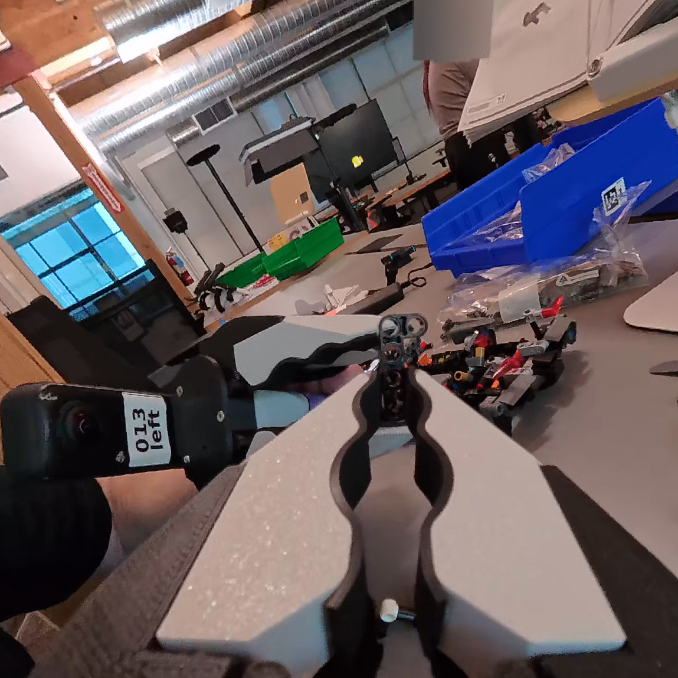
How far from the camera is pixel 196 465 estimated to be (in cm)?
27.2

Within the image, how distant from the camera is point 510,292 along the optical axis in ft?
1.605

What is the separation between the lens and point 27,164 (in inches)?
220.65

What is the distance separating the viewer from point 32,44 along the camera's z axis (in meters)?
4.626

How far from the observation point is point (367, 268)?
4.265 feet

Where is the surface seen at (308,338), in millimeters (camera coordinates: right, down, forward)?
(-12, 2, 223)

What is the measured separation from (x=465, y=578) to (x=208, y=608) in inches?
1.48

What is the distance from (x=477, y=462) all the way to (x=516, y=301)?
1.383 ft

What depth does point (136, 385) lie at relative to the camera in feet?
4.832

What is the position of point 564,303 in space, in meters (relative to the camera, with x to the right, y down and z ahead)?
(0.223, -0.032, 0.455)

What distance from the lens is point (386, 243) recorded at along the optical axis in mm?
1531

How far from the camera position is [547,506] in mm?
77

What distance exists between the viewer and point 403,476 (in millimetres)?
346

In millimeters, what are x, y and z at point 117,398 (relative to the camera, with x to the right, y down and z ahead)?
(-111, 33, 256)
